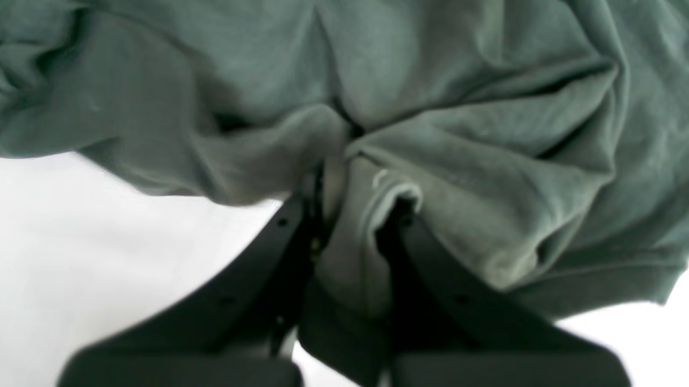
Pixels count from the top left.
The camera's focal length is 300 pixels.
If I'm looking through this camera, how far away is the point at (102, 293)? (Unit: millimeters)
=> 196 mm
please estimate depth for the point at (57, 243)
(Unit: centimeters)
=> 19.5 cm
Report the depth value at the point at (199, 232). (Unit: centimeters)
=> 19.1 cm
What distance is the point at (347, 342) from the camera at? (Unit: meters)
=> 0.087 m
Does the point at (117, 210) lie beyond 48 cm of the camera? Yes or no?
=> No
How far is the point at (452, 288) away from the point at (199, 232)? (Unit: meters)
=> 0.174 m
